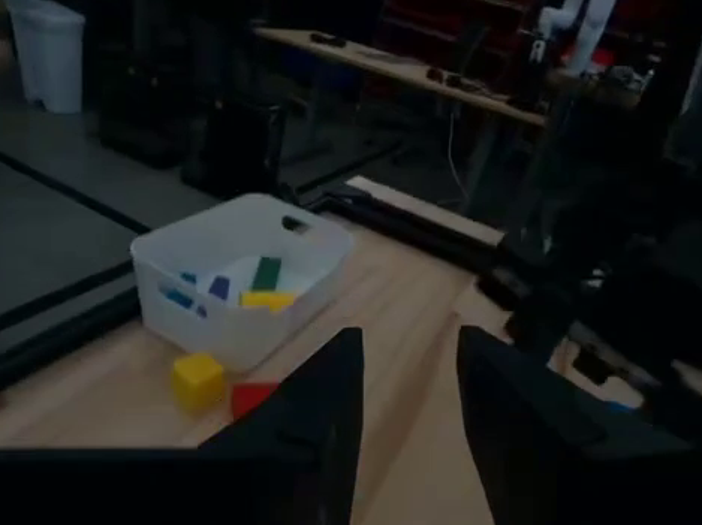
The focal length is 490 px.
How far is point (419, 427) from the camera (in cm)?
42.5
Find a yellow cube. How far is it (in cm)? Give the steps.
Position in the image: (196, 370)
Edges: (195, 355), (201, 410)
Apparent span = √((201 - 195)² + (410 - 355)²) = 55 px
Real span ≈ 4.4 cm
Distance = focal length × real span / apparent span = 490 × 4.4 / 55 = 39.2 cm
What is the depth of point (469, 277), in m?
0.677
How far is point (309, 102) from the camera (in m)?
3.619
